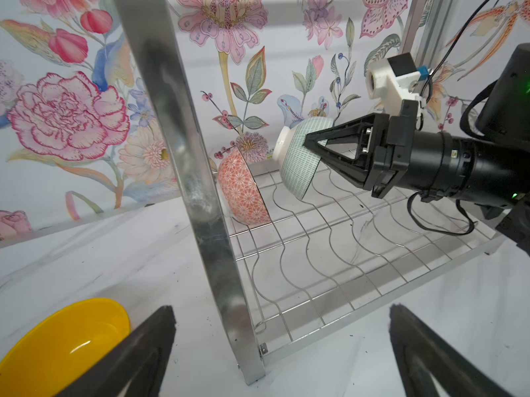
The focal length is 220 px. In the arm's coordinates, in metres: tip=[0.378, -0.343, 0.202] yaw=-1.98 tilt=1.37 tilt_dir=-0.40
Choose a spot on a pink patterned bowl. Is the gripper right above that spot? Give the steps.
Pink patterned bowl: pixel (243, 192)
Going straight down, the gripper lands: below the picture
Offset right in the picture ≈ -0.050 m
Offset up in the picture ≈ 0.183 m
Picture right, in the arm's axes = (cos(yaw), sin(yaw)) = (cos(-1.98), sin(-1.98)) = (-0.398, -0.917)
Picture up, in the arm's axes = (-sin(yaw), cos(yaw)) = (0.917, -0.398)
Move = offset right · picture right + offset up · picture up = -0.050 · (-0.398, -0.917) + 0.183 · (0.917, -0.398) = (0.188, -0.027) m
New position = tip + move = (0.378, -0.343) + (0.188, -0.027) = (0.566, -0.370) m
Distance to move = √(0.188² + (-0.027)²) = 0.190 m
Lined up (within 0.02 m)? 0.190 ≥ 0.02, so no
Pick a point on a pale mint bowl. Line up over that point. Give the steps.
Pale mint bowl: pixel (298, 161)
Going straight down, the gripper lands: below the picture
Offset right in the picture ≈ 0.021 m
Offset up in the picture ≈ 0.187 m
Picture right, in the arm's axes = (cos(yaw), sin(yaw)) = (cos(-1.98), sin(-1.98)) = (-0.398, -0.917)
Picture up, in the arm's axes = (-sin(yaw), cos(yaw)) = (0.917, -0.398)
Move = offset right · picture right + offset up · picture up = 0.021 · (-0.398, -0.917) + 0.187 · (0.917, -0.398) = (0.163, -0.094) m
New position = tip + move = (0.378, -0.343) + (0.163, -0.094) = (0.541, -0.437) m
Distance to move = √(0.163² + (-0.094)²) = 0.188 m
Lined up before moving (within 0.02 m)? 0.188 ≥ 0.02, so no
